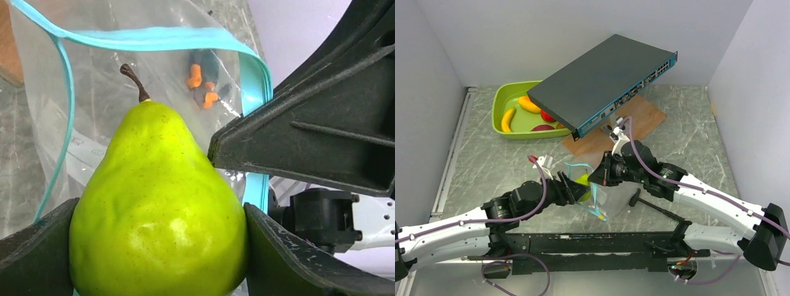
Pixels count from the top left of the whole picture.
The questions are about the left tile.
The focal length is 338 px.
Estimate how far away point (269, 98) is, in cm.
14.1
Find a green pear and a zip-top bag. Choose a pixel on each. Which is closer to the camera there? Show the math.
Green pear: pixel (158, 230), depth: about 10.2 cm
Zip-top bag: pixel (91, 97), depth: about 34.0 cm
Compare the depths: 10.2 < 34.0
Closer to the camera: green pear
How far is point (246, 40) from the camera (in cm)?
64.0
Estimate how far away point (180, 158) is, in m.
0.12
